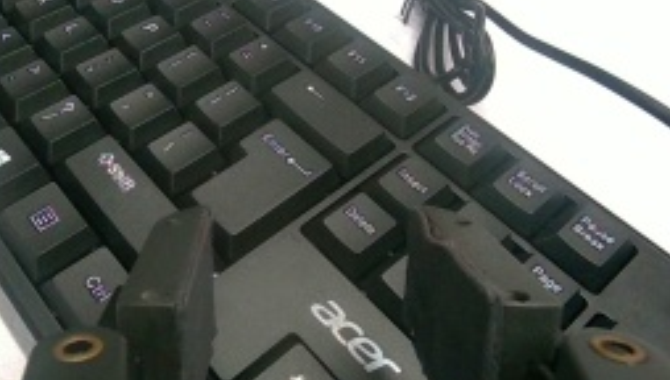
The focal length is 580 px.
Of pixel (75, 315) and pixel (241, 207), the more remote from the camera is pixel (241, 207).
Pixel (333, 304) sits 13.0 centimetres from the camera.
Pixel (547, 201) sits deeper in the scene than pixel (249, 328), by 2.7 centimetres.
